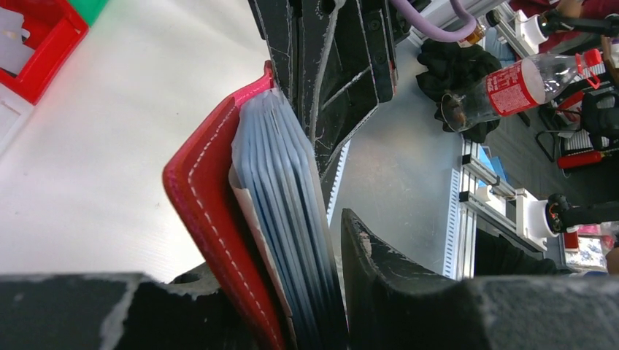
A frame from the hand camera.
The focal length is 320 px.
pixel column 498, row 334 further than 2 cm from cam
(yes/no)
yes
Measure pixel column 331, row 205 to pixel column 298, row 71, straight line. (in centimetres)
approximately 44.6 cm
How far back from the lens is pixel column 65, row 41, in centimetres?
approximately 36.4 cm
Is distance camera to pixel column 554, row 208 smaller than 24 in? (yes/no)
no
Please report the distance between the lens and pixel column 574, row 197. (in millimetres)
approximately 3731 mm
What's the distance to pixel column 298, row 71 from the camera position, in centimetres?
approximately 14.5 cm
